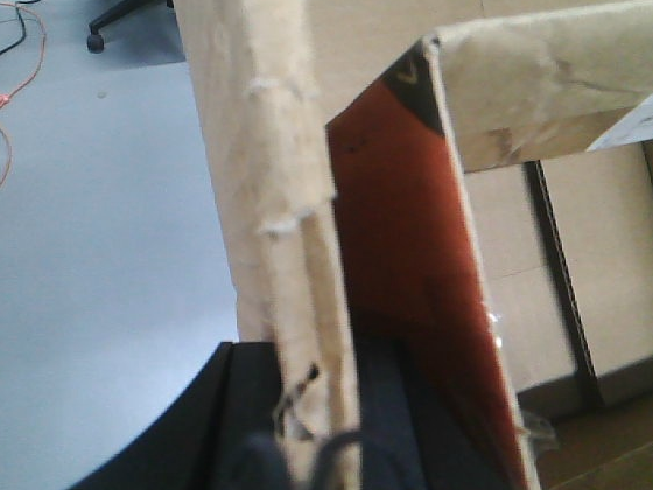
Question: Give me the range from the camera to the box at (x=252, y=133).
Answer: 89 millimeters.

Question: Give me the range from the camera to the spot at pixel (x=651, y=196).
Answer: 328 millimeters.

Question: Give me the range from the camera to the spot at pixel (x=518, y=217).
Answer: 310 millimeters.

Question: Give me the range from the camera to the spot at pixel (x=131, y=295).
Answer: 1052 millimeters.

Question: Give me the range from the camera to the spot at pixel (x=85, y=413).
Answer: 1027 millimeters.

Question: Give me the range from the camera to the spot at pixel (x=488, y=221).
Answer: 305 millimeters.

